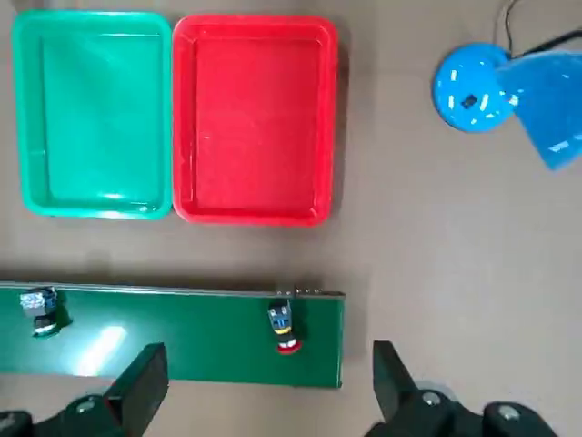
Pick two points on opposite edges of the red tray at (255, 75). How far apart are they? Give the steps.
Actual size ≈ 25.9 cm
Opposite edges: (175, 120), (334, 120)
Apparent size = 334 − 175 = 159 px
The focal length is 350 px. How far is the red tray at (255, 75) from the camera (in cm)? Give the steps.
Depth = focal length × actual size / apparent size = 350 × 25.9 / 159 = 57.0 cm
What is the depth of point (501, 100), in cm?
55.8
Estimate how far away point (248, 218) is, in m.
0.585
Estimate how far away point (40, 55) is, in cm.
59.6
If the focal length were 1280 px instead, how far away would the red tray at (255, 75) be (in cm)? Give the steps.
Depth = focal length × actual size / apparent size = 1280 × 25.9 / 159 = 208.5 cm
